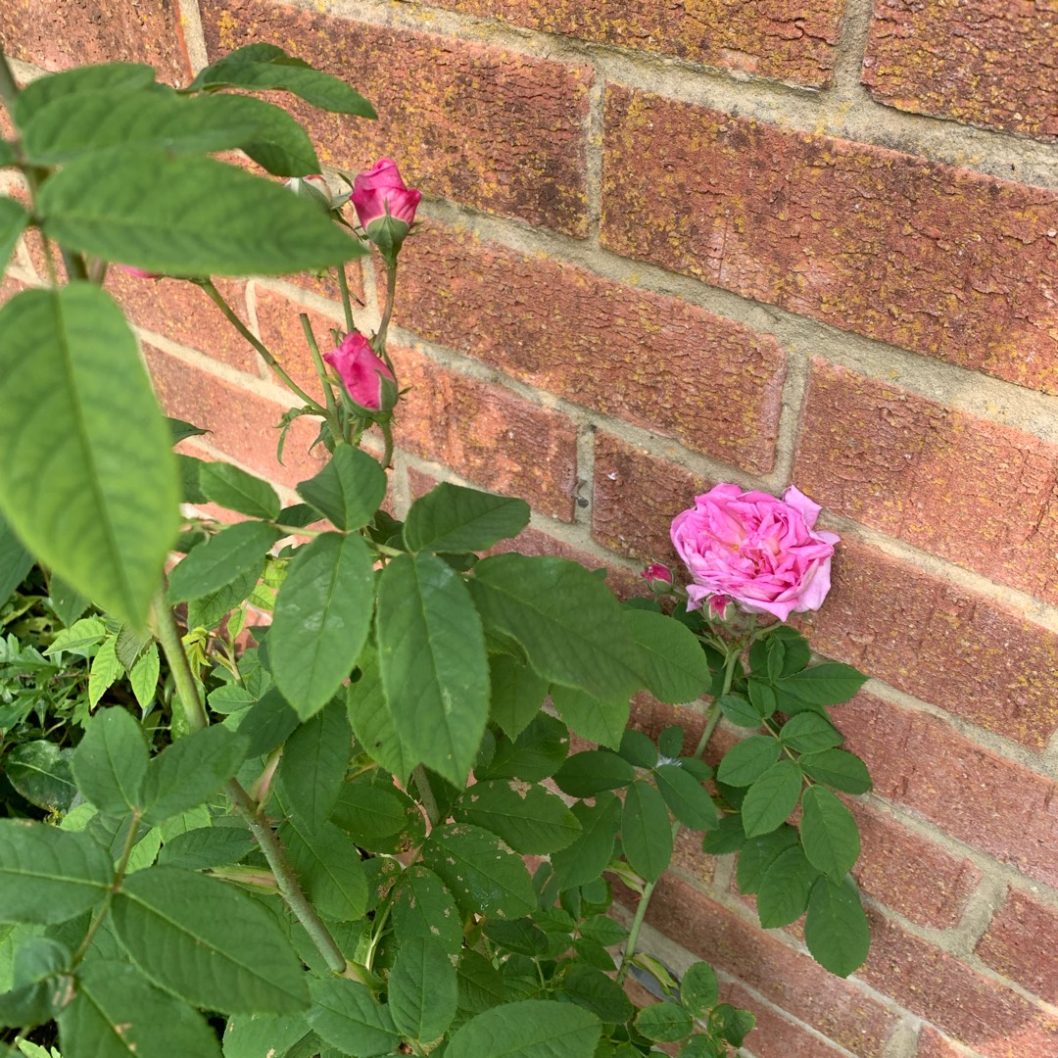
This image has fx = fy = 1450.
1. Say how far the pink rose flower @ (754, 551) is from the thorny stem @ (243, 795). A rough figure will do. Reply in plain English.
Straight-line distance, the pink rose flower @ (754, 551) to the thorny stem @ (243, 795): 0.24 meters.
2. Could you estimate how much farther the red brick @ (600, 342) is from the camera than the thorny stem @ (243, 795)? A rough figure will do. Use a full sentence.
From the viewpoint, the red brick @ (600, 342) is farther than the thorny stem @ (243, 795) by approximately 0.13 meters.
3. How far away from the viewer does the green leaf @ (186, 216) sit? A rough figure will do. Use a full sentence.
The green leaf @ (186, 216) lies at roughly 0.36 meters from the camera.
